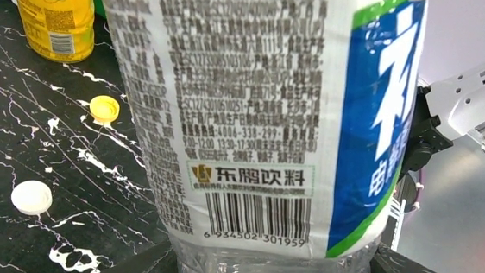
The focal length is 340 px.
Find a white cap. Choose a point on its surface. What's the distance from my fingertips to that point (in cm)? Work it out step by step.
Where the fingertips would meet: at (273, 230), depth ≈ 14.9 cm
White cap: at (31, 196), depth ≈ 31.8 cm
Forward = object depth − fingertip depth = 31.8 − 14.9 = 16.9 cm
Right of the fingertips ≈ -23.3 cm
Down from the fingertips ≈ -1.0 cm
Total distance = √(forward² + right² + down²) = √(16.9² + (-23.3)² + (-1.0)²) = 28.8 cm
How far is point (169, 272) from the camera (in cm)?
10.1
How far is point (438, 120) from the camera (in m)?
0.399
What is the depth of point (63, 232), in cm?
32.7
